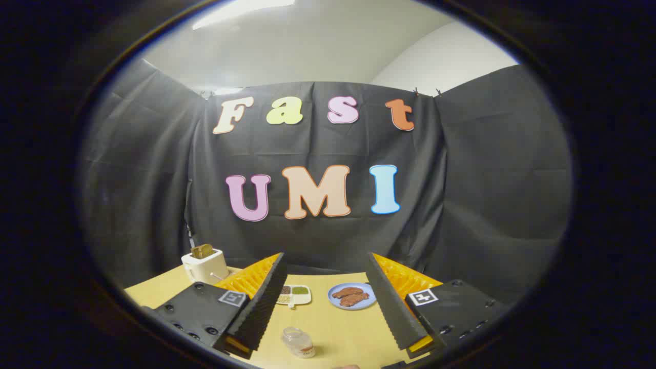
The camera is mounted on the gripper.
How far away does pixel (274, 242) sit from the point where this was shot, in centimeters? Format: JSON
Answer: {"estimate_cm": 91}
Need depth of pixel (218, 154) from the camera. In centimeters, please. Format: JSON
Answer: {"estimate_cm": 94}
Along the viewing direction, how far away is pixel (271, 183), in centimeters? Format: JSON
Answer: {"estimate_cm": 92}
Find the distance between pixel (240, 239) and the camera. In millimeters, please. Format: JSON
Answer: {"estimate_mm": 918}
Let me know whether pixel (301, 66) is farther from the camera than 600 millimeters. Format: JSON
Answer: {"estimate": true}
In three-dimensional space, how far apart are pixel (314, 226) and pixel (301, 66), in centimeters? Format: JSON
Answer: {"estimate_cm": 175}
